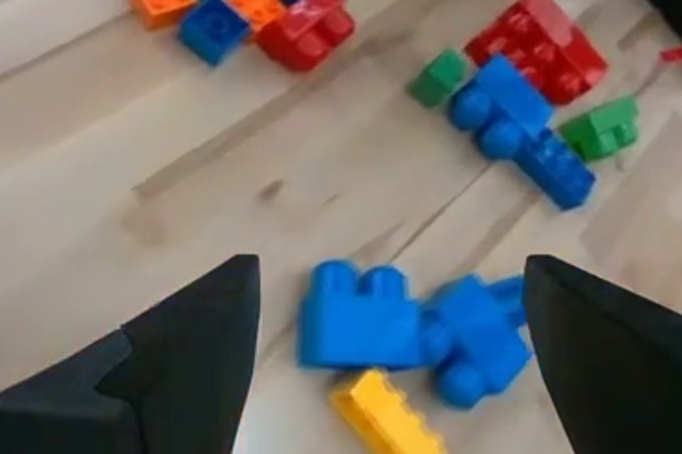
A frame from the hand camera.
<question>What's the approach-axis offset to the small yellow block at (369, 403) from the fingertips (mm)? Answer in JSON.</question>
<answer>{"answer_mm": 158}</answer>
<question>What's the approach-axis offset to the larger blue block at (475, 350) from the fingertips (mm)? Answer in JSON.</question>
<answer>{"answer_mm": 200}</answer>
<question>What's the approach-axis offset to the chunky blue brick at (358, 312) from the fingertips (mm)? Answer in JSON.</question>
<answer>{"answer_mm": 188}</answer>
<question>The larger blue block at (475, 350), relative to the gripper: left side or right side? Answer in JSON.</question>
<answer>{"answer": "right"}</answer>
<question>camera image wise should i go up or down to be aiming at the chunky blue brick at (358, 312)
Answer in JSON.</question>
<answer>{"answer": "down"}</answer>
